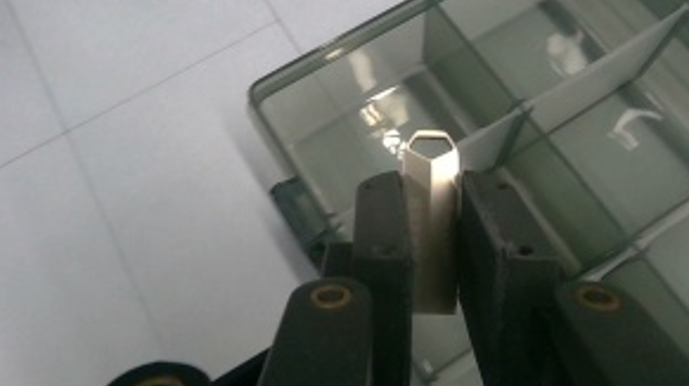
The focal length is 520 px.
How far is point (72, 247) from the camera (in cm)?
17.9
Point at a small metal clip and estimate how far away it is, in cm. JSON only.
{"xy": [429, 219], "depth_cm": 9.2}
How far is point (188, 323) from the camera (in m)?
0.169
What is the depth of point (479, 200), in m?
0.085
